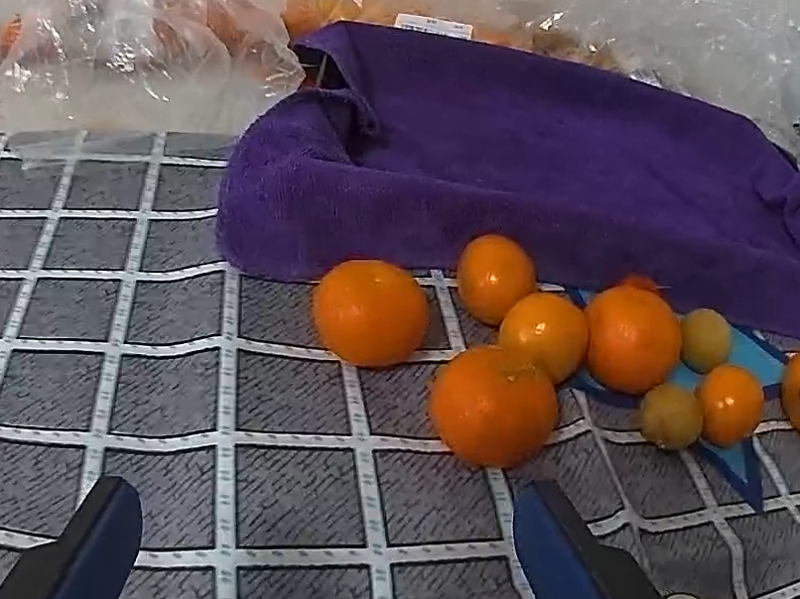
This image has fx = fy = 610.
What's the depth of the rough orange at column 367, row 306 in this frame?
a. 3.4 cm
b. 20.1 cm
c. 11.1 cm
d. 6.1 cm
b
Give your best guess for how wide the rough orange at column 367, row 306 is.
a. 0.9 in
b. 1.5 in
b
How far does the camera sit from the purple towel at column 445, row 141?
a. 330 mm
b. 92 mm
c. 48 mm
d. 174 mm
a
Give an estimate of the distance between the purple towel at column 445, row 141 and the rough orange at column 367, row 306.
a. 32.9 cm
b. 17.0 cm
b
